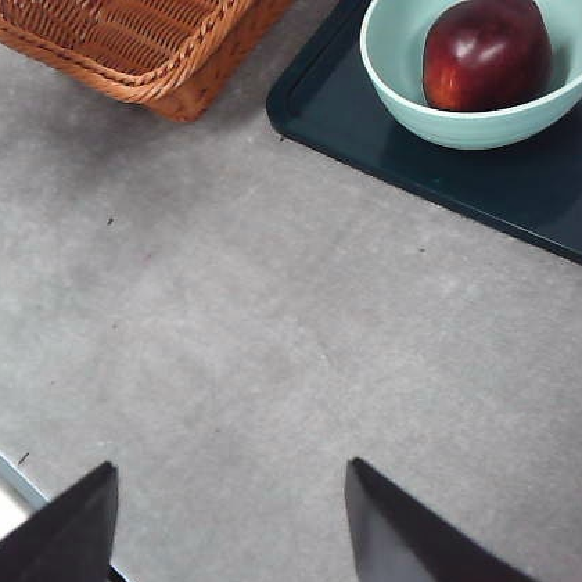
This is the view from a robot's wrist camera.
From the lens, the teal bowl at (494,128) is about 28.9 centimetres away.
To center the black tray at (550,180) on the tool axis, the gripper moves 16.4 centimetres right and 2.8 centimetres up.
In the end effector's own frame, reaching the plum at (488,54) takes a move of 12.2 centimetres right, 8.6 centimetres up and 21.9 centimetres forward.
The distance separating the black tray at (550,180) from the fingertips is 27.7 centimetres.
